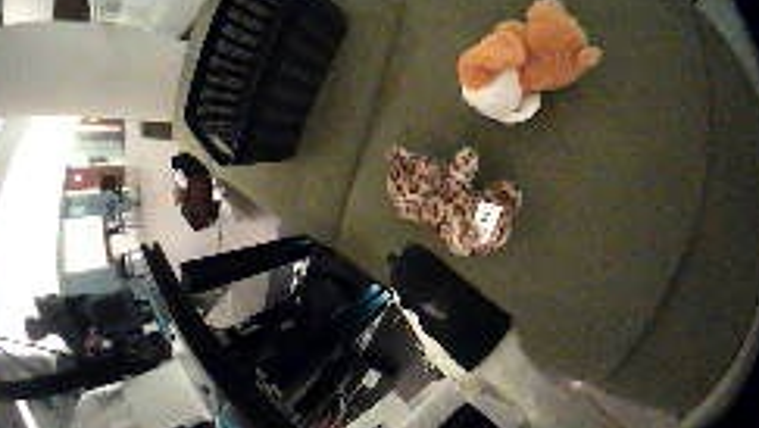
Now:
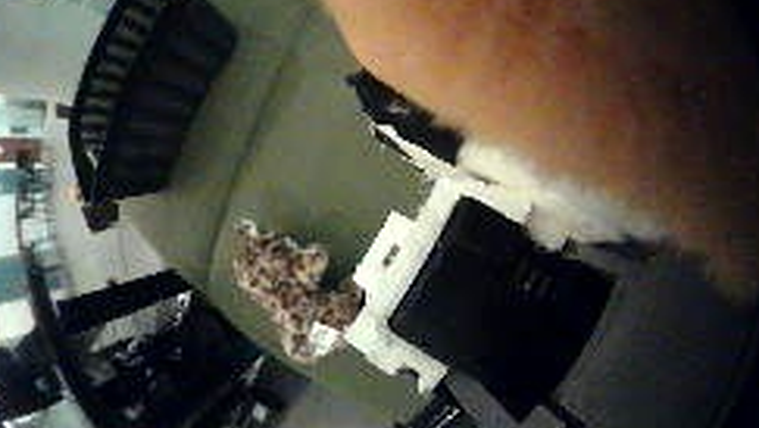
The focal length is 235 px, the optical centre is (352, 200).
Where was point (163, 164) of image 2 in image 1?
[296, 131]
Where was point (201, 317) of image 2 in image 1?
[315, 285]
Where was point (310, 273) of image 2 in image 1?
[465, 172]
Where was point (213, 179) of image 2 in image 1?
[345, 134]
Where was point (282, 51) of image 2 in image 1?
[392, 21]
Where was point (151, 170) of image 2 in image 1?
[285, 135]
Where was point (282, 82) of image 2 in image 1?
[399, 44]
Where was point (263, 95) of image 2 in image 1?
[384, 57]
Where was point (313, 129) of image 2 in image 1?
[436, 75]
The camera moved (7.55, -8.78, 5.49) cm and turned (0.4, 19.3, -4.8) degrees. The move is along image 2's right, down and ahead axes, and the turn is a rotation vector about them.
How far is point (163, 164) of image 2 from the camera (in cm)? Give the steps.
In image 1: (296, 131)
Lens distortion: too large to triangulate
Depth by eye ≈ 32.5 cm
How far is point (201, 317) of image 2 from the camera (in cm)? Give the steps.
In image 1: (315, 285)
Lens distortion: too large to triangulate
Depth by eye ≈ 50.5 cm
